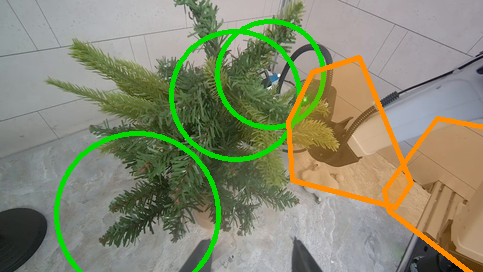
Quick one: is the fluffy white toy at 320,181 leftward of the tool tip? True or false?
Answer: False.
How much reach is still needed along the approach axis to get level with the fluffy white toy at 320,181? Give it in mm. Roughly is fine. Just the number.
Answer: 330
